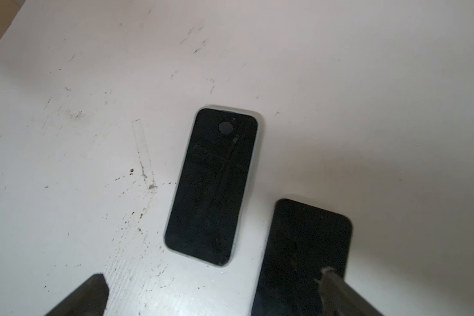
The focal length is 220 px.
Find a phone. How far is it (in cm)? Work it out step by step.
Location: (200, 233)
Endpoints: (179, 177), (244, 192)
Size in the image = sqrt((244 - 179)^2 + (192 - 177)^2) = 67 px
Actual size: about 7.0 cm
Distance from the camera = focal length * actual size / size in the image = 220 * 7.0 / 67 = 23.0 cm
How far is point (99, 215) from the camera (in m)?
0.250
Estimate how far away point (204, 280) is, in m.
0.217
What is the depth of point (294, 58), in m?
0.252
